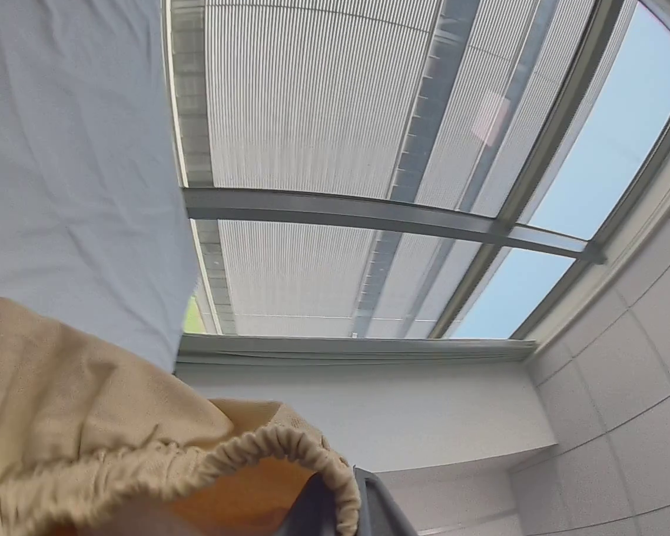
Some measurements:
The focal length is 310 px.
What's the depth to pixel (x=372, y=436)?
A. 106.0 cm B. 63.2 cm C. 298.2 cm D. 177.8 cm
D
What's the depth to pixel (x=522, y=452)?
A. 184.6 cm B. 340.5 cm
A
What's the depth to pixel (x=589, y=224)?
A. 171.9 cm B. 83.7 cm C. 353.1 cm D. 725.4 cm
A
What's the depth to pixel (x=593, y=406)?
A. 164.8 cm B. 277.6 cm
A
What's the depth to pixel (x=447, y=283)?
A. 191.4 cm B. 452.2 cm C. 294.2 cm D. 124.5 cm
A
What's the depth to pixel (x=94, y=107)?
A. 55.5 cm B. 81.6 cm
A
